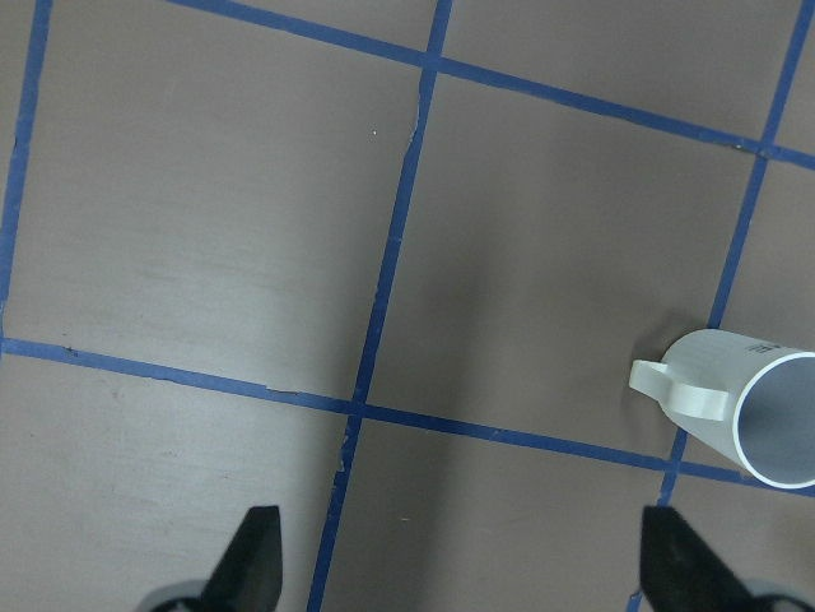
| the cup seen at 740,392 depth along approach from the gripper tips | 17.7 centimetres |
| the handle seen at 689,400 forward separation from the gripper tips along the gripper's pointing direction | 18.5 centimetres |
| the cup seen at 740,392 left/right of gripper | right |
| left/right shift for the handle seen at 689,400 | right: 14.9 centimetres |
